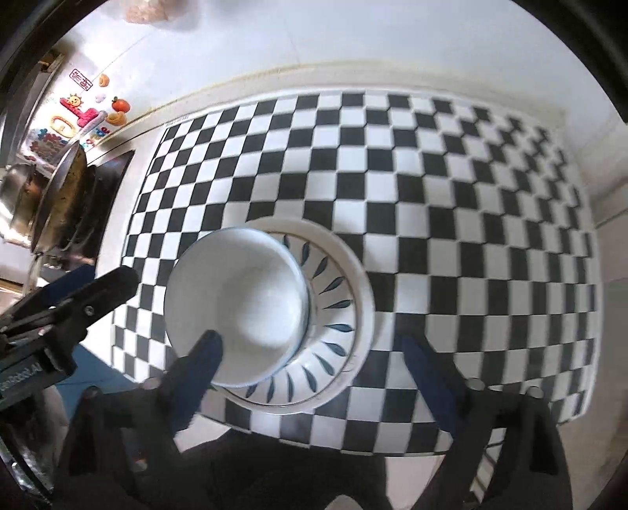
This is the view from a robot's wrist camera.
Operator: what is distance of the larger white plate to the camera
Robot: 222 millimetres
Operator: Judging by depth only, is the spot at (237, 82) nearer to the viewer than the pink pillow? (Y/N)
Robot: No pink pillow visible
